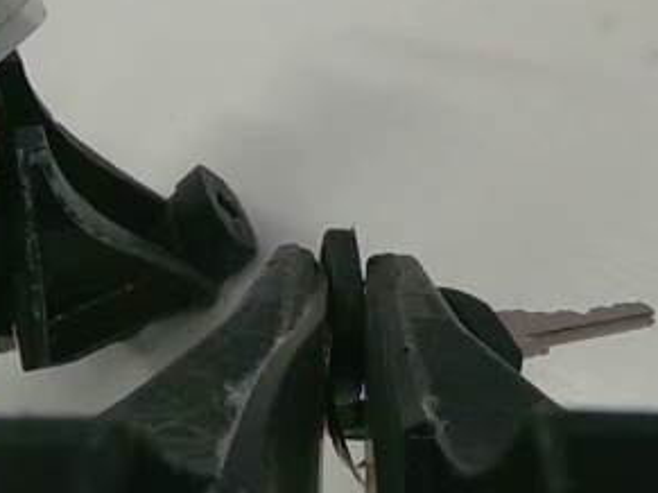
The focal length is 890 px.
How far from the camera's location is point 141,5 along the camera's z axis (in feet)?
1.881

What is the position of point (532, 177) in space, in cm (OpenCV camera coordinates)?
(8.0, -2.7, 34.5)

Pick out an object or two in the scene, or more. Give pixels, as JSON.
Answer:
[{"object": "key", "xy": [577, 322]}]

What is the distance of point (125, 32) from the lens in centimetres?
56.8

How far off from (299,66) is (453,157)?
0.395ft

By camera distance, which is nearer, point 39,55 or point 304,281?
point 304,281

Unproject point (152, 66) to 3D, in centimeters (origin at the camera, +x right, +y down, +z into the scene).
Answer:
(-10.6, -10.8, 53.0)

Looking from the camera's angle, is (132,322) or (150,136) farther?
(150,136)

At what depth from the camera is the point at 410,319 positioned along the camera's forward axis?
0.110 meters

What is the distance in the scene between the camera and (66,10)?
0.627 metres

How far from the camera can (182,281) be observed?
1.274ft

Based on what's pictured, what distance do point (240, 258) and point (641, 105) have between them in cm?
18.2

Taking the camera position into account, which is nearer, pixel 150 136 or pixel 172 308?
pixel 172 308

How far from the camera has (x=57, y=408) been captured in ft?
1.415

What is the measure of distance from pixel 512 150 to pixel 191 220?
14.6 cm

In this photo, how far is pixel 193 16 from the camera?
21.00 inches

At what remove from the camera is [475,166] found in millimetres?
363
